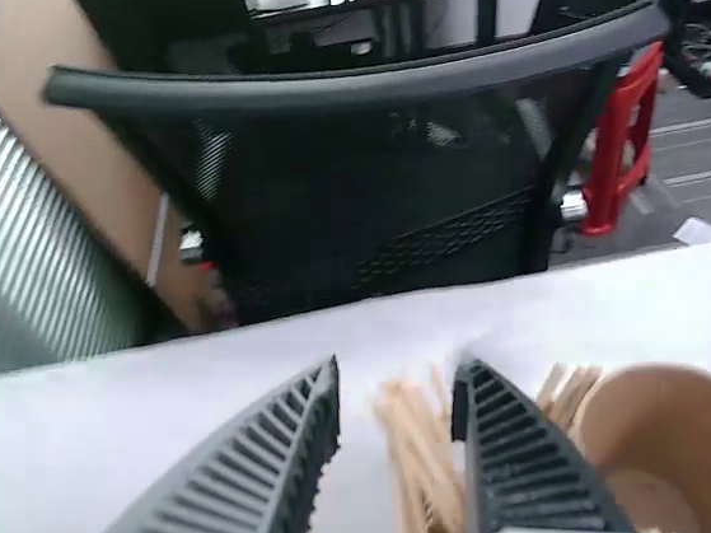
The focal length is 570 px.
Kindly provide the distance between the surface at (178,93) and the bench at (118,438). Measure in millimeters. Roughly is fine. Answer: 255 millimetres
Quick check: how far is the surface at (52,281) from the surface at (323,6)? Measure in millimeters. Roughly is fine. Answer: 842 millimetres
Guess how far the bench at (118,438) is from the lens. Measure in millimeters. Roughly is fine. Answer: 432 millimetres
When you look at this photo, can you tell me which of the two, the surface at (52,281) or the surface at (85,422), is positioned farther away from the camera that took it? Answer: the surface at (52,281)
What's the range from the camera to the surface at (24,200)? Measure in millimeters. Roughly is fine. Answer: 979 millimetres
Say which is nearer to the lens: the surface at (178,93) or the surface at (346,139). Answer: the surface at (178,93)
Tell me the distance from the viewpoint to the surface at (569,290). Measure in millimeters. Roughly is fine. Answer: 469 millimetres
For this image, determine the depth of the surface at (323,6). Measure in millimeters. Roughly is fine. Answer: 1343 millimetres
